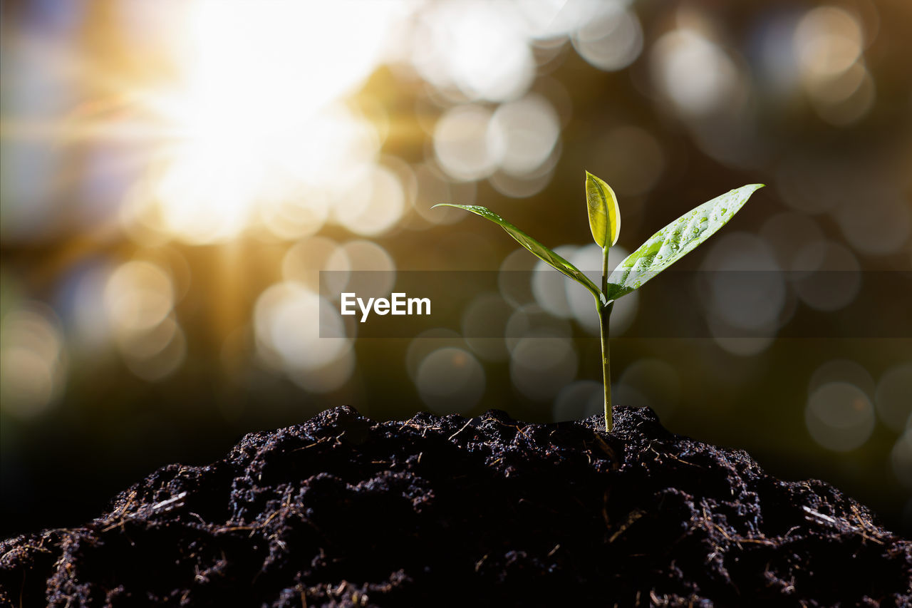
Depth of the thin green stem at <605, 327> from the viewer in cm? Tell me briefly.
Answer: I'd say 16.6 cm.
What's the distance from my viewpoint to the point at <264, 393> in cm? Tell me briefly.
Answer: Maybe 23.0 cm.
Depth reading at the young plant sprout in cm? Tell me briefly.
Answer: The young plant sprout sits about 16.4 cm away.
